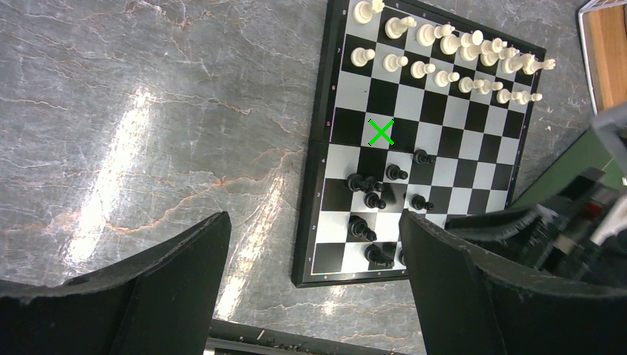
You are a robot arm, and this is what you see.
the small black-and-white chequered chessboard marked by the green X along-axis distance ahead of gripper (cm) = 15.1
